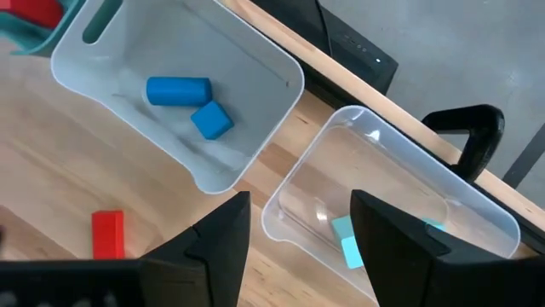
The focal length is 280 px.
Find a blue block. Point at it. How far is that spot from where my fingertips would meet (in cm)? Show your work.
Where the fingertips would meet: at (304, 201), depth ≈ 10.9 cm
Blue block: at (213, 122), depth ≈ 29.1 cm
Ahead = object depth − fingertip depth = 29.1 − 10.9 = 18.2 cm
Right of the fingertips ≈ -7.9 cm
Down from the fingertips ≈ -5.2 cm
Total distance = √(ahead² + right² + down²) = √(18.2² + (-7.9)² + (-5.2)²) = 20.5 cm
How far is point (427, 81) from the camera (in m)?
1.12
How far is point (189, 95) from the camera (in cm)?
29.1
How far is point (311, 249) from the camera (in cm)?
32.8
